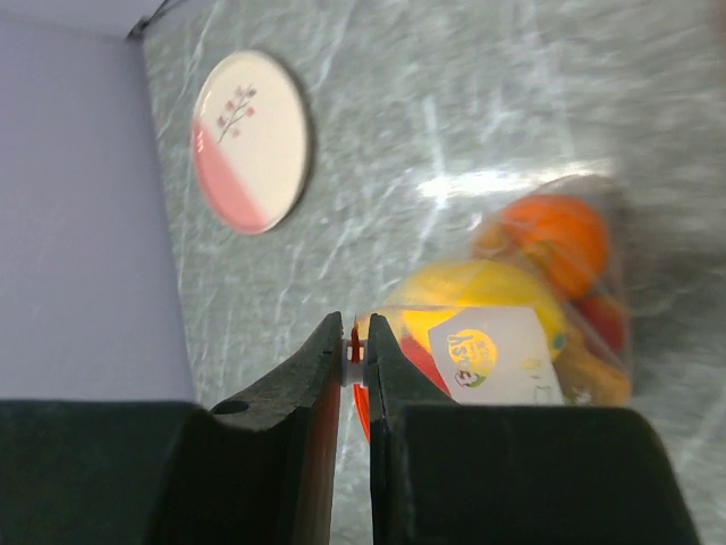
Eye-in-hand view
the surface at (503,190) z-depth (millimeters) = 372
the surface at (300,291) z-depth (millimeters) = 537
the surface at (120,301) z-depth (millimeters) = 669
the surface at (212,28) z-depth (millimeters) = 550
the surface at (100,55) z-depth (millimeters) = 651
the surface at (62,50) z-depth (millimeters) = 615
